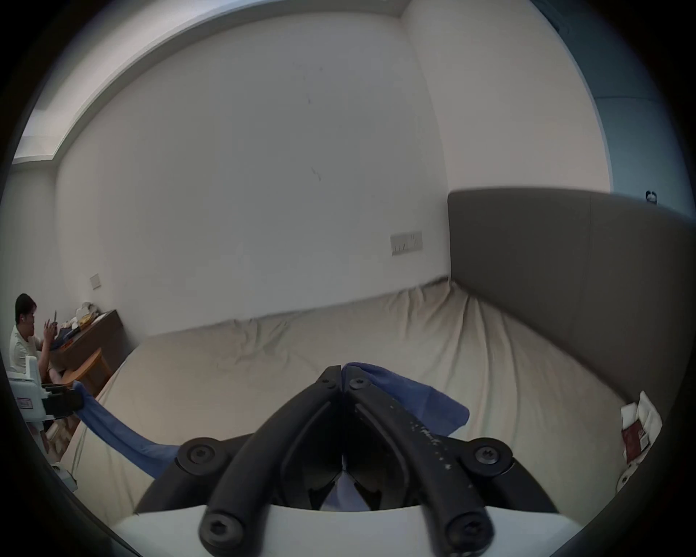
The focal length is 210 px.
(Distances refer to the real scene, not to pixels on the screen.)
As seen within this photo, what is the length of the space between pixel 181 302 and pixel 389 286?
1.172m

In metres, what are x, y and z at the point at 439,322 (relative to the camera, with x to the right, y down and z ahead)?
(0.355, 0.169, 0.742)

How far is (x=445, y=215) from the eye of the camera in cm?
100.1

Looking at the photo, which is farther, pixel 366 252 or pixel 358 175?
pixel 366 252

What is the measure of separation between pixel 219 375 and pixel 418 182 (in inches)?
48.06

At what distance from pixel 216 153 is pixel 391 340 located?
3.699 feet

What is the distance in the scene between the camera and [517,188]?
50.2 centimetres

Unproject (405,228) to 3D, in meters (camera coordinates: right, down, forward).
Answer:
(0.289, -0.254, 0.992)

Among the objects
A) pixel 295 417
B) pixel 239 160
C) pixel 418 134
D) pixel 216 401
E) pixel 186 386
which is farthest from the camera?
pixel 418 134

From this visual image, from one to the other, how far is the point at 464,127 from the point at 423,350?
974 millimetres

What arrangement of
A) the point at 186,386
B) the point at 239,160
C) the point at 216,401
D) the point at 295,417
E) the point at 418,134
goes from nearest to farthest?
the point at 295,417, the point at 216,401, the point at 186,386, the point at 239,160, the point at 418,134

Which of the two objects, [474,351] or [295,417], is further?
[474,351]

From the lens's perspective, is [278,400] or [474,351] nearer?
[278,400]

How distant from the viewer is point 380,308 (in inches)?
36.92

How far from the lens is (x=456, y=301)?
0.857 meters

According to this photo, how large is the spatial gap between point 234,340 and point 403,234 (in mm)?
959

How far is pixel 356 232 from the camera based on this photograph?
0.962m

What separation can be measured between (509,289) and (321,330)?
0.777 meters

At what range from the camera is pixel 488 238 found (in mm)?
713

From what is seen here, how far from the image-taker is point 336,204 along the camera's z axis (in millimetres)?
907

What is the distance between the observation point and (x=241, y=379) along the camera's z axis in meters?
0.593

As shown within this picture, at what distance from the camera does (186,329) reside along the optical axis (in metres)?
0.956

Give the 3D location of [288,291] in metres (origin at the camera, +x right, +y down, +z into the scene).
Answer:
(-0.297, 0.063, 0.994)
